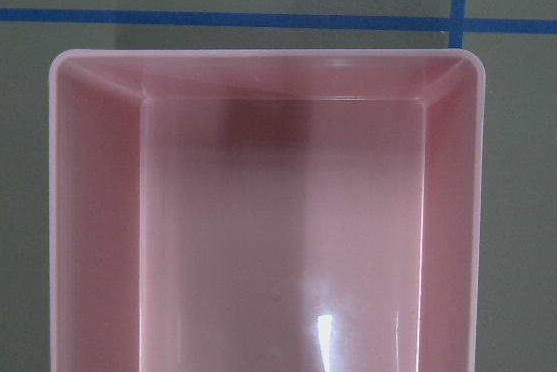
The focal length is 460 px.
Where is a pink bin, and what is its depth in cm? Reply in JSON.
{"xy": [267, 212], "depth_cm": 36.2}
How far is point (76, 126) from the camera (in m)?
0.29
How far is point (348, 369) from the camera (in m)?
0.36
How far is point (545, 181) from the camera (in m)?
0.35
